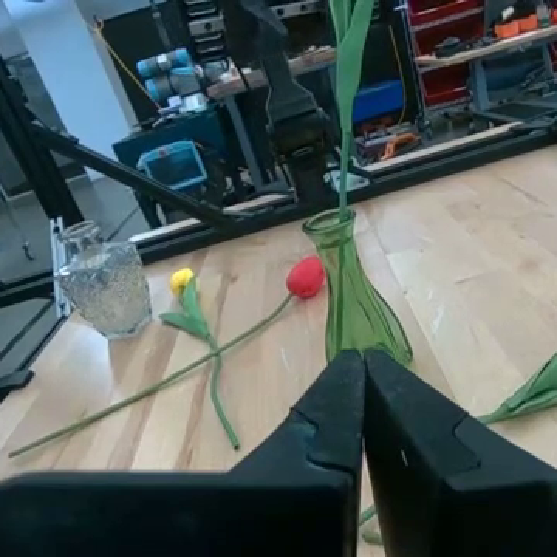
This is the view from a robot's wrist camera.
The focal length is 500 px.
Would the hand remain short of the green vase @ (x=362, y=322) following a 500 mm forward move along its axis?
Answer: no
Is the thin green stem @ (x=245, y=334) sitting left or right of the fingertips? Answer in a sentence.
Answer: With the gripper as reference, the thin green stem @ (x=245, y=334) sits to the left.
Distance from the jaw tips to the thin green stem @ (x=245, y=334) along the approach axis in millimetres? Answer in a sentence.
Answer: In the pointing direction, the distance still to close between the jaws and the thin green stem @ (x=245, y=334) is 336 mm.
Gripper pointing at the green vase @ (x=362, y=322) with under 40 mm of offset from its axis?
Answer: no
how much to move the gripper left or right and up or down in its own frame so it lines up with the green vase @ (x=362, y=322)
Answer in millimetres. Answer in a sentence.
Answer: To line the gripper up with the green vase @ (x=362, y=322) in its own frame, it should move 19 mm right and 92 mm down.
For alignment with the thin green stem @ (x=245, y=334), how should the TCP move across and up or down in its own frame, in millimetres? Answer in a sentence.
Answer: Aligning the claw with the thin green stem @ (x=245, y=334) in the tool frame takes 83 mm left and 162 mm down.
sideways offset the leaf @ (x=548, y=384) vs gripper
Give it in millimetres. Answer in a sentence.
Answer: To be in line with the leaf @ (x=548, y=384), the fingertips should slide 129 mm right.
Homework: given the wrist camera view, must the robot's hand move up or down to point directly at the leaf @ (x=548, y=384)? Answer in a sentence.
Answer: For the jaws to point directly at the leaf @ (x=548, y=384), the camera frame direction is down.
